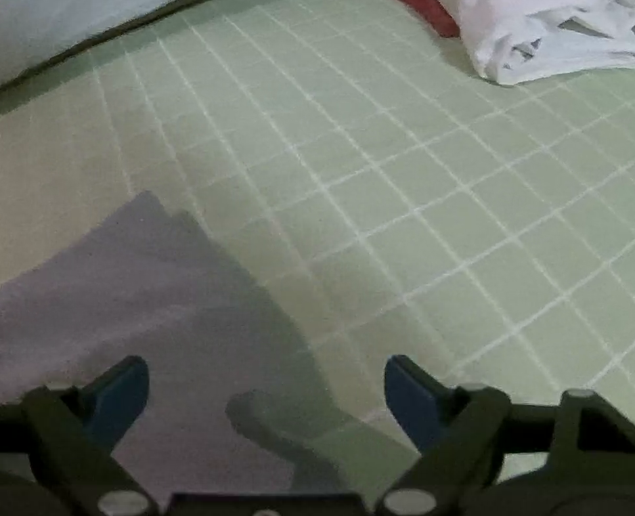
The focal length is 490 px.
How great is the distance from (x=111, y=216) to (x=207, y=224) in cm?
6.9

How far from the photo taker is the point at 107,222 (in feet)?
0.94

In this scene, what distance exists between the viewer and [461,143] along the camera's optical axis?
0.984ft

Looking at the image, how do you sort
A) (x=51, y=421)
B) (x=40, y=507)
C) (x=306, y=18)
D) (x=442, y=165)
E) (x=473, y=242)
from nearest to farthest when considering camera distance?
(x=40, y=507) < (x=51, y=421) < (x=473, y=242) < (x=442, y=165) < (x=306, y=18)

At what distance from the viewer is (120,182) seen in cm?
30.9

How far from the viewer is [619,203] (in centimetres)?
25.8

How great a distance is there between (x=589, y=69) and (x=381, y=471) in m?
0.35

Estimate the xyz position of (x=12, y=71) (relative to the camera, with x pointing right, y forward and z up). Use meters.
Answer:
(-0.292, 0.381, 0.180)

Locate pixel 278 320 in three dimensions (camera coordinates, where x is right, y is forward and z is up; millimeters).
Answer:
(-18, 233, -30)

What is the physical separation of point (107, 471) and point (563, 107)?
0.36 metres

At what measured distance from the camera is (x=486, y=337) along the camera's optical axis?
0.22 meters

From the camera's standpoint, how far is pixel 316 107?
13.20 inches

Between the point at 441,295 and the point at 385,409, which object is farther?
the point at 441,295

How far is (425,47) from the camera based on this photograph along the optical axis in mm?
373

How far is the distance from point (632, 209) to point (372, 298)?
17.4cm

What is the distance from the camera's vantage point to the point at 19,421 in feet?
0.24

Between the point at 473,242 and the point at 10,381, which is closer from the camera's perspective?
the point at 10,381

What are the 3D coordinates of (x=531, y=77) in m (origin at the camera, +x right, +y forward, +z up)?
(0.167, 0.332, 0.136)

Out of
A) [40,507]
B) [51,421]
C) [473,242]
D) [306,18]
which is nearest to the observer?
[40,507]

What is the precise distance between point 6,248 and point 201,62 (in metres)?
0.23

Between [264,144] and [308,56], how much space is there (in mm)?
114

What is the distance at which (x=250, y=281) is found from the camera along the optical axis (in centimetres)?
24.7

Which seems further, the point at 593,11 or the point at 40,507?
the point at 593,11
